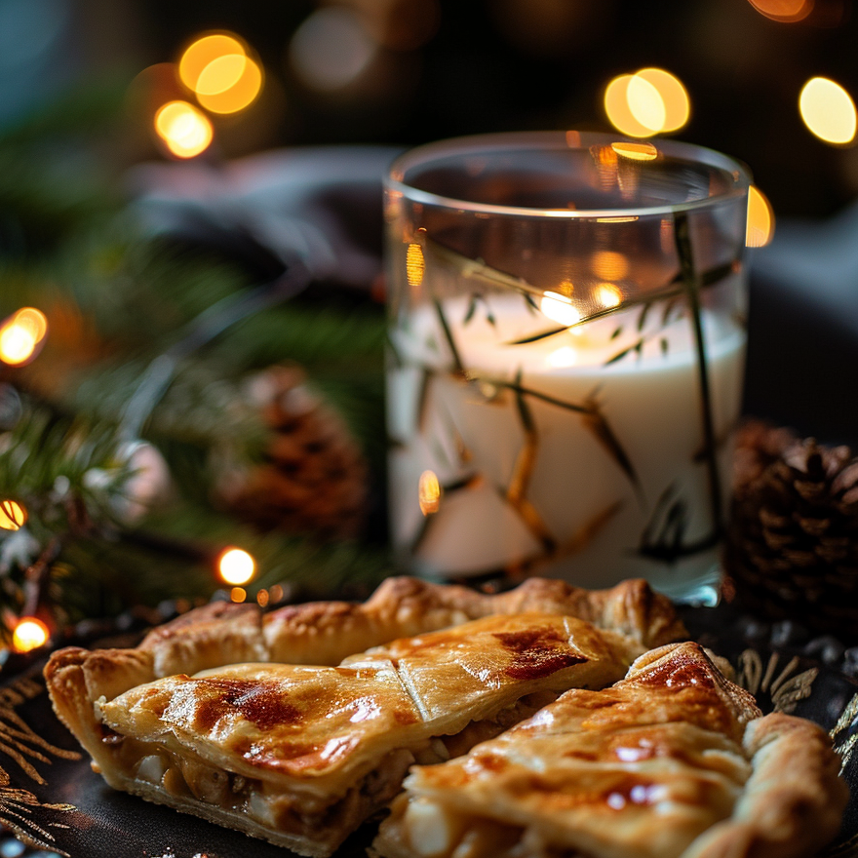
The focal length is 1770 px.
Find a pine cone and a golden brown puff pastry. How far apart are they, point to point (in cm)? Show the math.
Pine cone: pixel (299, 463), depth ≈ 50.0 cm
Golden brown puff pastry: pixel (344, 709), depth ≈ 34.1 cm
Difference across the image ≈ 5.2 cm
Depth difference = 50.0 - 34.1 = 15.9 cm
Straight-line distance = √(difference across the image² + depth difference²) = √(5.2² + 15.9²) = 16.7 cm
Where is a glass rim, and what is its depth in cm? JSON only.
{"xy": [554, 143], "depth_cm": 44.9}
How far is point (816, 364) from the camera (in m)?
0.56
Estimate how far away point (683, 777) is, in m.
0.31
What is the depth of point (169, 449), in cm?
48.4
